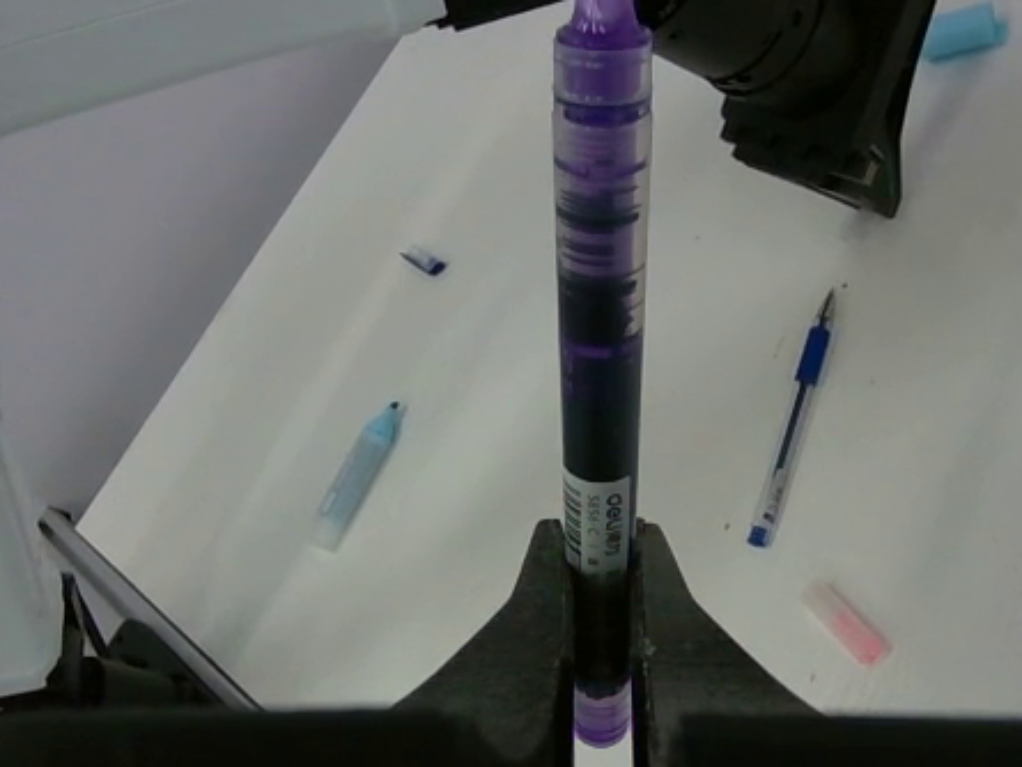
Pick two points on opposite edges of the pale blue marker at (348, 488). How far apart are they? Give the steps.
Physical span ≈ 10.2 cm
Opposite edges: (318, 545), (396, 402)
Apparent span = √((396 - 318)² + (545 - 402)²) = 163 px
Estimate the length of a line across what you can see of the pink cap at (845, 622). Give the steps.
Physical span ≈ 4.2 cm
Opposite edges: (811, 588), (882, 659)
Apparent span = √((882 - 811)² + (659 - 588)²) = 100 px
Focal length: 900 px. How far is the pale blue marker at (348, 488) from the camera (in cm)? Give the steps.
Distance = focal length × physical span / apparent span = 900 × 10.2 / 163 = 56.3 cm
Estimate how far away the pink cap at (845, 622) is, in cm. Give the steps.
Distance = focal length × physical span / apparent span = 900 × 4.2 / 100 = 37.8 cm
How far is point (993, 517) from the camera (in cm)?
36.6
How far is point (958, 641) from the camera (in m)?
0.351
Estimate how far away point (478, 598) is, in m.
0.483
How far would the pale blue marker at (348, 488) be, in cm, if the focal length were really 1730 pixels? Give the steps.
Distance = focal length × physical span / apparent span = 1730 × 10.2 / 163 = 108.3 cm
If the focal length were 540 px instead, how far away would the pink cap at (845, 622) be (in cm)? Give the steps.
Distance = focal length × physical span / apparent span = 540 × 4.2 / 100 = 22.7 cm
